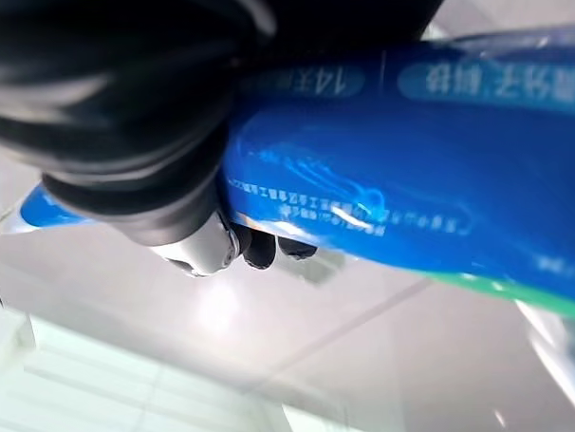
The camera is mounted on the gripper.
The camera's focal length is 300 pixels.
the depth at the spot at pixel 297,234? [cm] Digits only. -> 9.5
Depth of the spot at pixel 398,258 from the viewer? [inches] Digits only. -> 3.2
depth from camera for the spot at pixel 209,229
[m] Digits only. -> 0.096
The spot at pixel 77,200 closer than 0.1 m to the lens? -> Yes
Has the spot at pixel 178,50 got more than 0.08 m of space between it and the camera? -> No
